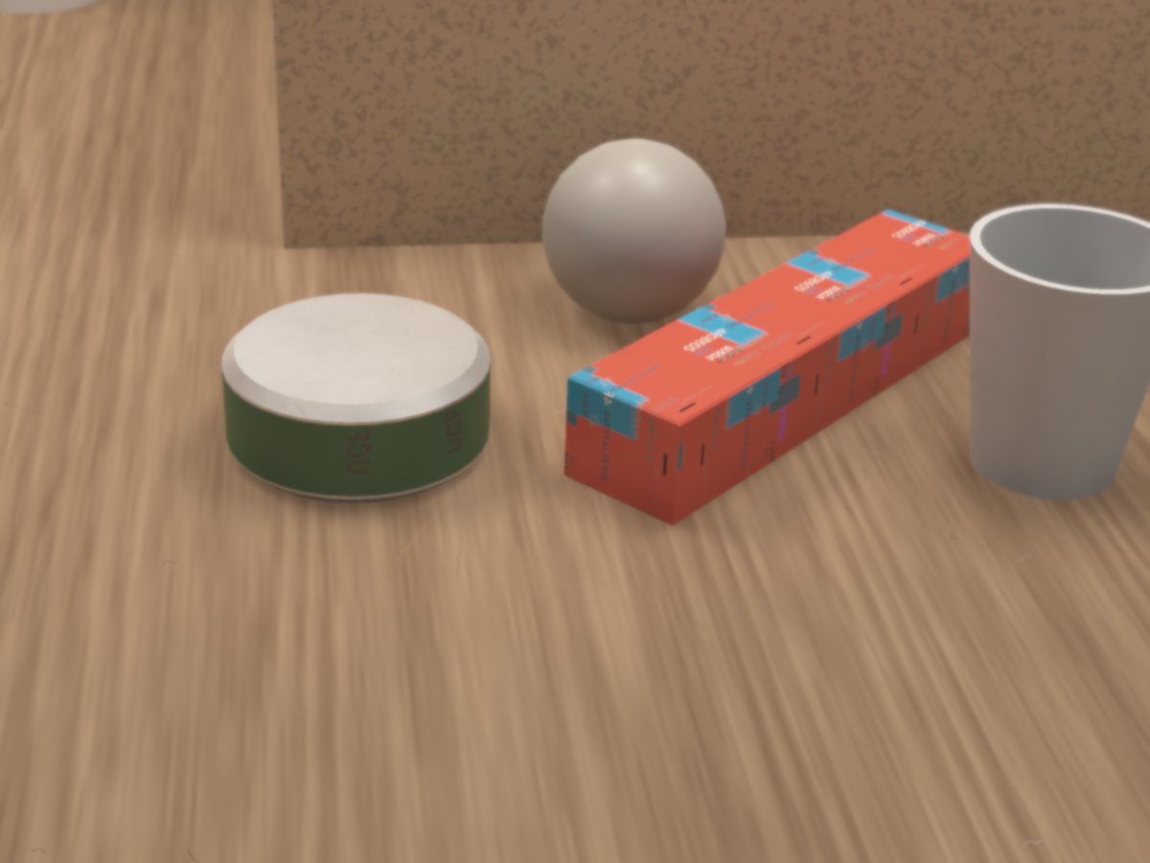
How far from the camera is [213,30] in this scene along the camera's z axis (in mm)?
990

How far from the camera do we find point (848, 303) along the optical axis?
2.119 ft

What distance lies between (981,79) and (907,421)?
0.594 ft

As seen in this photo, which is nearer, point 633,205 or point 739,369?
point 739,369

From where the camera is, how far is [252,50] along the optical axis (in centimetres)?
96.5

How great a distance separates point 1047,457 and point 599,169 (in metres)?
0.187

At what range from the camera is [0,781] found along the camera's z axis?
0.476 metres

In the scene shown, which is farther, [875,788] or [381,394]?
[381,394]

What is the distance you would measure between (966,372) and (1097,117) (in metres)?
0.157

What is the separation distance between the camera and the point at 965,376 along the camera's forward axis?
0.682m

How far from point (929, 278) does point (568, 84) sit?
0.544 feet

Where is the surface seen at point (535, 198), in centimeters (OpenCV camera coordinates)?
(-1.6, -9.2, 76.1)

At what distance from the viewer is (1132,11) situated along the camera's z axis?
0.755 metres

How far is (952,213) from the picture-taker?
0.788 meters

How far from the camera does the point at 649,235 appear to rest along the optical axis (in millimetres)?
667

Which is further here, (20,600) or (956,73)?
(956,73)

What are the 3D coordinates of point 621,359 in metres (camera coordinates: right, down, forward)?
(0.015, -0.023, 0.605)

